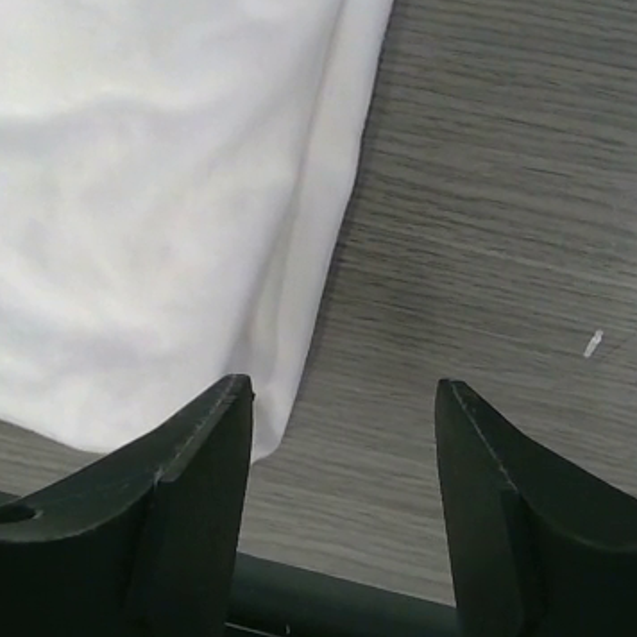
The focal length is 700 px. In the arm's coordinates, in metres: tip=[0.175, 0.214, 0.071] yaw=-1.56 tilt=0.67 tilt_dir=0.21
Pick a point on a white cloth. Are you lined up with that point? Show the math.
White cloth: pixel (74, 104)
Where the gripper would land, going straight down: (375, 332)
Error right in the picture ≈ -0.077 m
Error up in the picture ≈ 0.063 m
Picture right, in the arm's axes = (cos(yaw), sin(yaw)) = (cos(-1.56), sin(-1.56)) = (0.011, -1.000)
Picture up, in the arm's axes = (-sin(yaw), cos(yaw)) = (1.000, 0.011)
Move = error right * picture right + error up * picture up = -0.077 * (0.011, -1.000) + 0.063 * (1.000, 0.011) = (0.062, 0.078) m
Target = tip + move = (0.175, 0.214) + (0.062, 0.078) = (0.237, 0.292) m
Length of the move = sqrt(0.062^2 + 0.078^2) = 0.100 m
Lined up (within 0.02 m)? 0.100 >= 0.02, so no
